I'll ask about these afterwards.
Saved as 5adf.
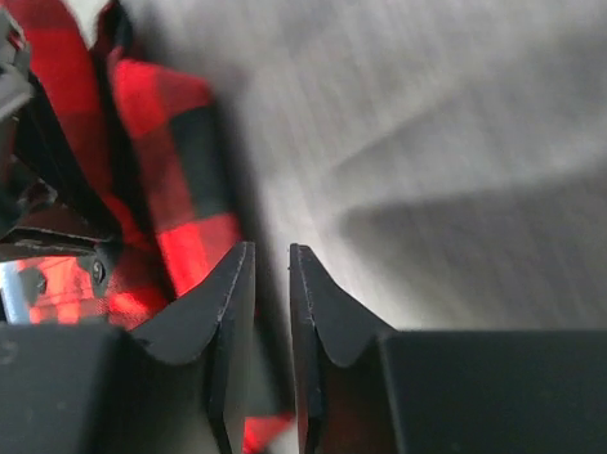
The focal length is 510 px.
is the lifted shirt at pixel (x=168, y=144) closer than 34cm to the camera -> Yes
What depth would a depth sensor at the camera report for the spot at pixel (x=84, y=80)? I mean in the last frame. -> 21.4cm
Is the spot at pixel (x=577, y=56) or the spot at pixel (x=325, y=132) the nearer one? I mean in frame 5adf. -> The spot at pixel (x=577, y=56)
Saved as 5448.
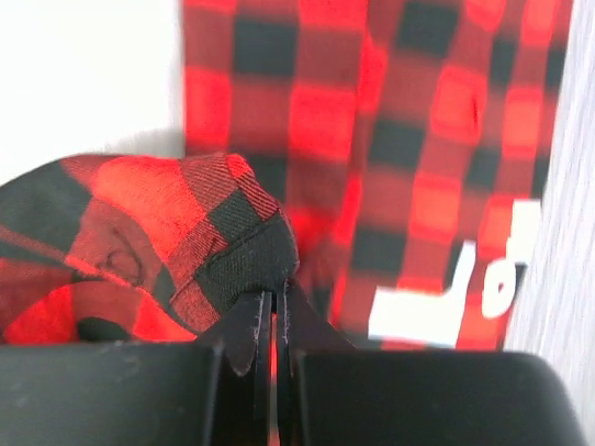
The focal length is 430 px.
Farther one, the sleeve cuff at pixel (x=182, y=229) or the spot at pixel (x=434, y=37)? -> The spot at pixel (x=434, y=37)
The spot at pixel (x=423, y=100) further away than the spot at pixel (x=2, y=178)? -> Yes
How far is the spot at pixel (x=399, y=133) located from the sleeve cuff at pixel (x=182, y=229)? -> 19.1cm
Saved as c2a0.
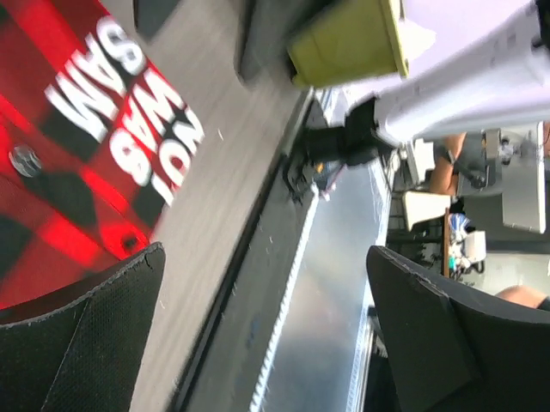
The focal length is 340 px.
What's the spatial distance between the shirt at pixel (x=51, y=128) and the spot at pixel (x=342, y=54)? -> 40.0cm
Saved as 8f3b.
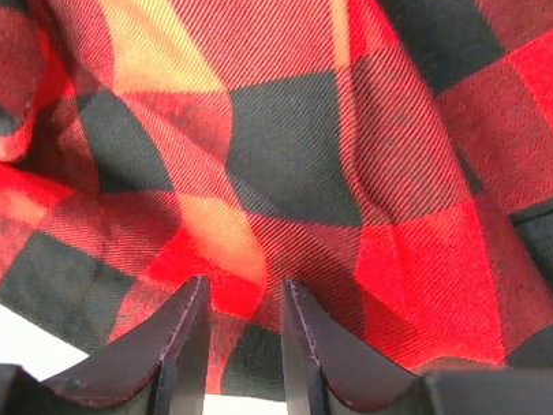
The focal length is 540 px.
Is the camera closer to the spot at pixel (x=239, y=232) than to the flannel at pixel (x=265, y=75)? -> No
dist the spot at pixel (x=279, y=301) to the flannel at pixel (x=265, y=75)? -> 6.8cm
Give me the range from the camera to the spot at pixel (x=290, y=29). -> 12.3cm
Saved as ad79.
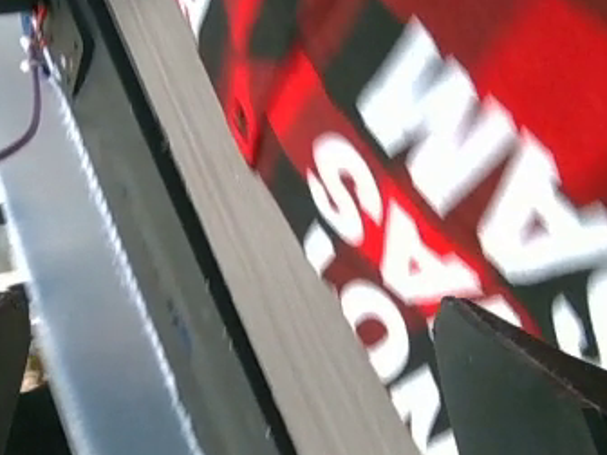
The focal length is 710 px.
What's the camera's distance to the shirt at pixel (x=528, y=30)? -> 16.1cm
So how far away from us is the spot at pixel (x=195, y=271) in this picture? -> 43.0cm
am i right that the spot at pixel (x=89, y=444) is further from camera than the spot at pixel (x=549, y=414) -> Yes
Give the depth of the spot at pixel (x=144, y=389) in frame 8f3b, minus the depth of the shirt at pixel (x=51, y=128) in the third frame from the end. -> -12.5cm
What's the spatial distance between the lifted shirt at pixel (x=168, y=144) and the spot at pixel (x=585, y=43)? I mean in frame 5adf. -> 14.5cm
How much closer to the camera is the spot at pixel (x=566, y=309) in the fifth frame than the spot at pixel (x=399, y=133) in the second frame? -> 9.7cm
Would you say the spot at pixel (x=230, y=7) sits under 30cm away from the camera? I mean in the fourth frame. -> Yes
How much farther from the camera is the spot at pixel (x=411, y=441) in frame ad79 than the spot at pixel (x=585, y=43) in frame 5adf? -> 19.2cm
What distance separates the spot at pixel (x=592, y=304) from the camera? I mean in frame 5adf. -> 10.7cm
